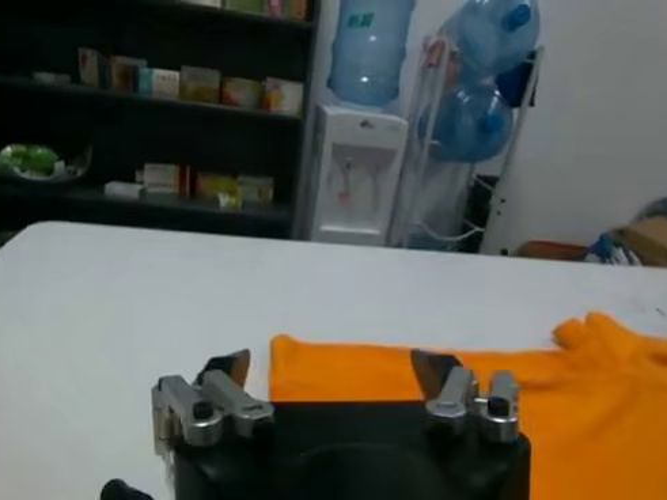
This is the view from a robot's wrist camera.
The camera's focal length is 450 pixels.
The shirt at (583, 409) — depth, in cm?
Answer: 40.1 centimetres
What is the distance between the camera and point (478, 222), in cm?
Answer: 192.3 centimetres
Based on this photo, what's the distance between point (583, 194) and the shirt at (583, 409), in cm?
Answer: 204.5 centimetres
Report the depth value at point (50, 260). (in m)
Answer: 0.501 metres
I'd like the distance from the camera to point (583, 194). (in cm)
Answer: 216.4 centimetres
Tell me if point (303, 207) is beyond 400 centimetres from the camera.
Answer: no
